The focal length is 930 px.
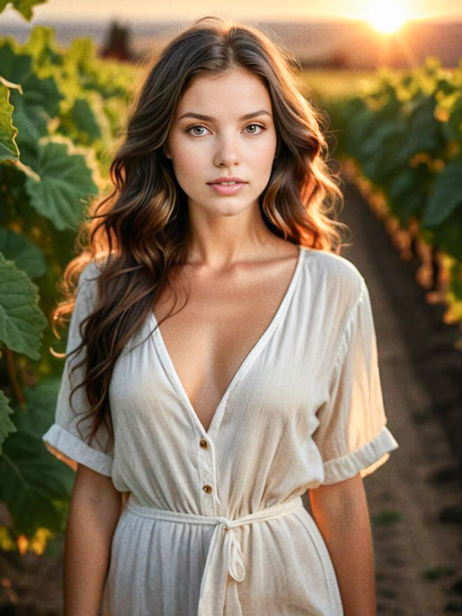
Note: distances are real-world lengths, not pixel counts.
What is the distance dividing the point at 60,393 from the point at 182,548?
44 cm

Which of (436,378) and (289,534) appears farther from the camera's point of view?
(436,378)

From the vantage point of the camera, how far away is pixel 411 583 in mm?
4269

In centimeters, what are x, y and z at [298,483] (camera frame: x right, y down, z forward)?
(14, 36, 190)

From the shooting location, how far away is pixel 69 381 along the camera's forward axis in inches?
79.7

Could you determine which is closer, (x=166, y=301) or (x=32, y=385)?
(x=166, y=301)

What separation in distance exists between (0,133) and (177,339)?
55 centimetres

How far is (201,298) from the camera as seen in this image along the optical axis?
2.00 m

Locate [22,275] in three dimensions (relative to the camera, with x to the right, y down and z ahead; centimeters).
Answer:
(-48, -8, 213)

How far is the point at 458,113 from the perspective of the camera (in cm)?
430

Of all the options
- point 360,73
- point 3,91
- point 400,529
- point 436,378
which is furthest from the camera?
point 360,73

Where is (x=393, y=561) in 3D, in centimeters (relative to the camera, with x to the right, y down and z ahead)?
(78, 121, 446)

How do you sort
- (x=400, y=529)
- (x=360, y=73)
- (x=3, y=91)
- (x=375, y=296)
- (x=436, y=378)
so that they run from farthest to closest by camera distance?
1. (x=360, y=73)
2. (x=375, y=296)
3. (x=436, y=378)
4. (x=400, y=529)
5. (x=3, y=91)

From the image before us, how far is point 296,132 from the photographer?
2002 mm

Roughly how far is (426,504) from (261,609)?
3.41 meters

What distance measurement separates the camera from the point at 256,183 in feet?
6.18

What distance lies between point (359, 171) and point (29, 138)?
14160mm

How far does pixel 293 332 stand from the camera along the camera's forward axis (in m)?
1.90

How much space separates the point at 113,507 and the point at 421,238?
596cm

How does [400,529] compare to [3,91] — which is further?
[400,529]

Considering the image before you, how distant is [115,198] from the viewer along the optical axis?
85.4 inches

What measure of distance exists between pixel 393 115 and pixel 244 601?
28.9 ft

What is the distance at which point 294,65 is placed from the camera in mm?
2239
